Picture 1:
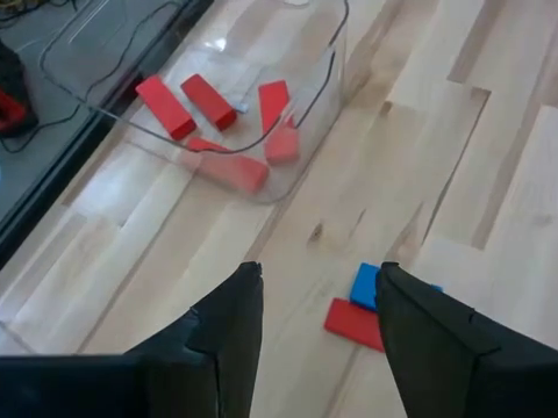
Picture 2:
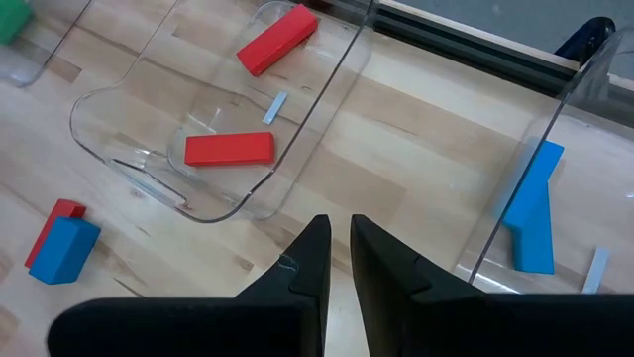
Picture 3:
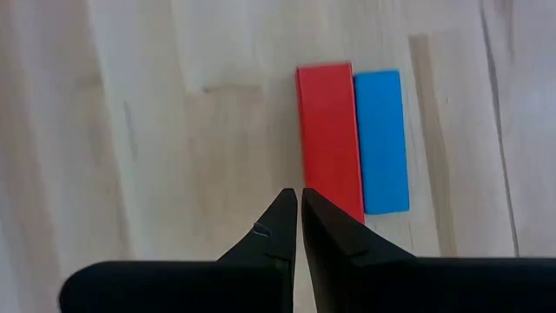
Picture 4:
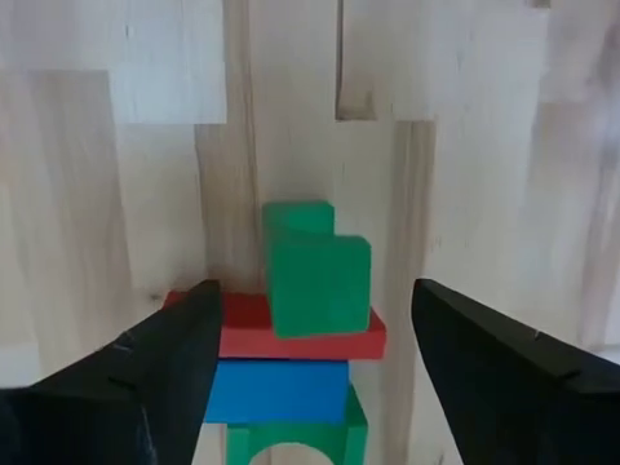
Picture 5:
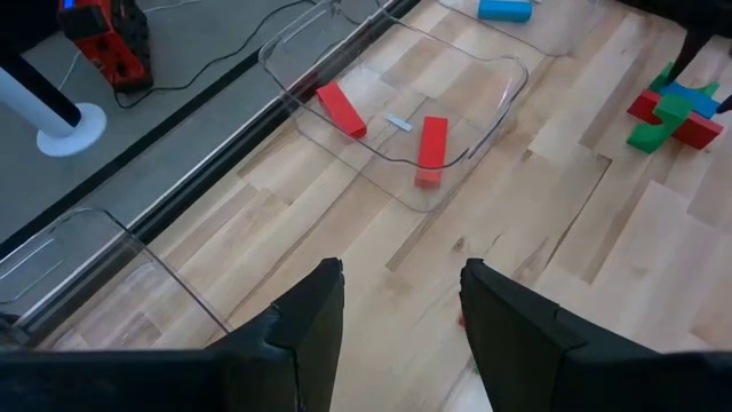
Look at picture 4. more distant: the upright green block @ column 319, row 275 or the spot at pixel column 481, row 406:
the upright green block @ column 319, row 275
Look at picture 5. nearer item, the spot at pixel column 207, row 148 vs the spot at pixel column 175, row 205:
the spot at pixel column 175, row 205
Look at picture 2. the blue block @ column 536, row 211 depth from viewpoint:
26 centimeters
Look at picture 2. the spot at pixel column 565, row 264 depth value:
26 centimeters
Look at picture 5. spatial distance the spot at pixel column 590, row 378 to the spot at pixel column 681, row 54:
43 centimeters
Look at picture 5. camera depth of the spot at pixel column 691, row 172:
41 centimeters
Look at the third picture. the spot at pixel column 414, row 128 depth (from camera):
16 centimeters
